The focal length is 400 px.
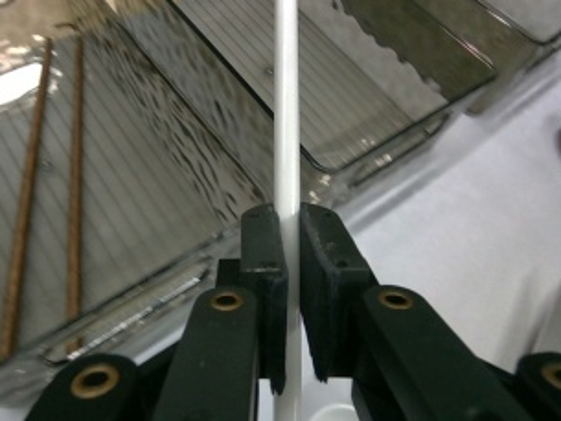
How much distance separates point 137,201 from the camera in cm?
25.7

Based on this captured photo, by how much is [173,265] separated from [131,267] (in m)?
0.08

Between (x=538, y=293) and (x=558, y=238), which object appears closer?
(x=538, y=293)

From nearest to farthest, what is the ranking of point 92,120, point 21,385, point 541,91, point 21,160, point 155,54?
1. point 21,385
2. point 21,160
3. point 92,120
4. point 155,54
5. point 541,91

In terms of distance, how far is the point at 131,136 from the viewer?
279 millimetres

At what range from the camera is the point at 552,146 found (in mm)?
353

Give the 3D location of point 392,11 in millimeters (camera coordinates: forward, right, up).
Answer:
(301, 83, 148)

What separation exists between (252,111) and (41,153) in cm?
15.1

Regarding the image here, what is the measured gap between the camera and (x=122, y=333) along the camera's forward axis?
0.653ft

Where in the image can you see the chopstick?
(286,100)

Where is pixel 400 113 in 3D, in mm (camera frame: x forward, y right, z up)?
(336, 98, 81)

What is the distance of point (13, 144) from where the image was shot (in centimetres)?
25.9

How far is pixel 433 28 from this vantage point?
0.926 feet

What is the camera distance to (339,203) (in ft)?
0.90

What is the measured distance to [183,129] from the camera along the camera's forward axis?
23.0cm

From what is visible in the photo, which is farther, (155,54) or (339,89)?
(339,89)

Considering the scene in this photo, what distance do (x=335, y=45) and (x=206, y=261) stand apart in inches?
10.15

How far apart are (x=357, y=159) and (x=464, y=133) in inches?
6.99
